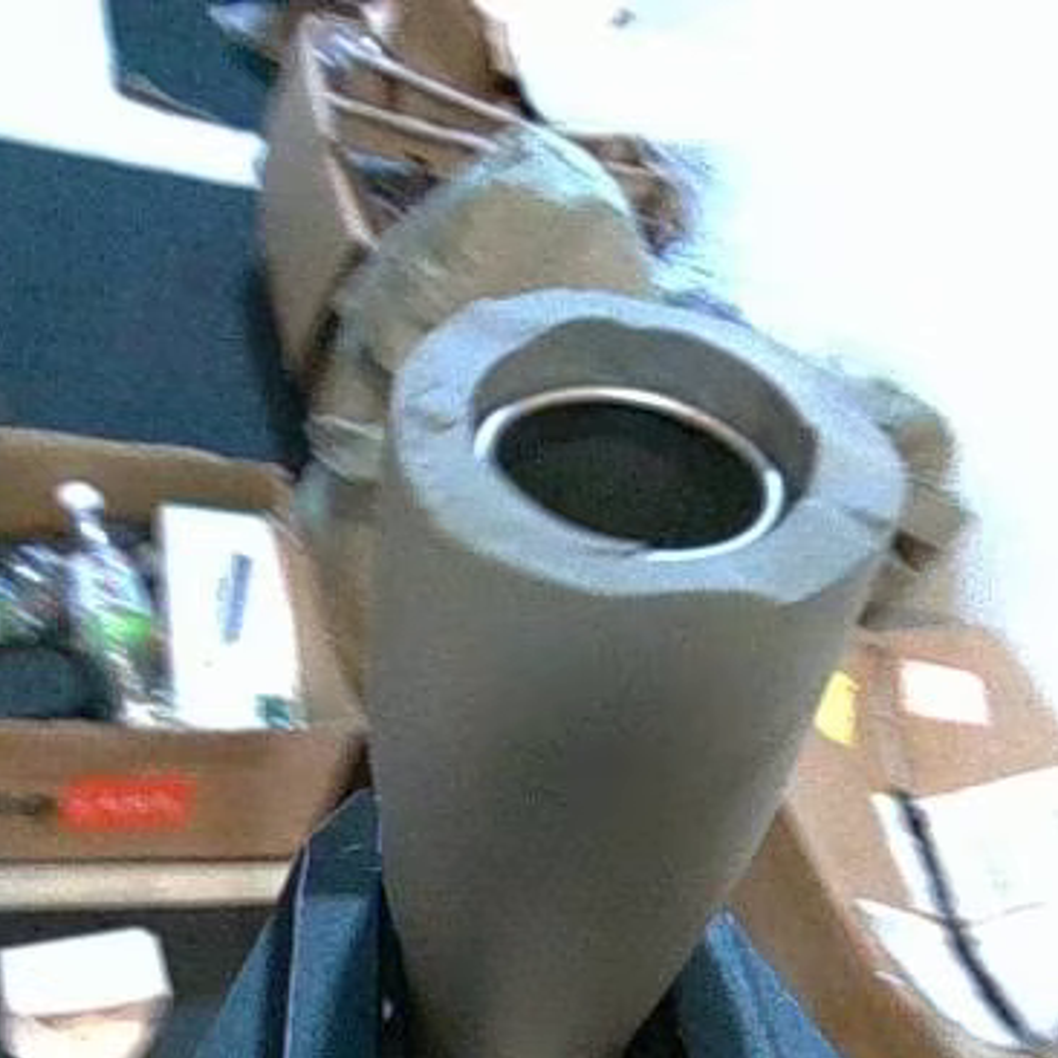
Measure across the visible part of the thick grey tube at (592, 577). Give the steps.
Real size ≈ 4.8 cm
Edges: (411, 1003), (703, 317)
Size in pixels = √((703 - 411)² + (1003 - 317)²) = 746 px
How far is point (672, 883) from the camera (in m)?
0.066
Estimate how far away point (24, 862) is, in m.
0.898
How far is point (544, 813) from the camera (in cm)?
6.3
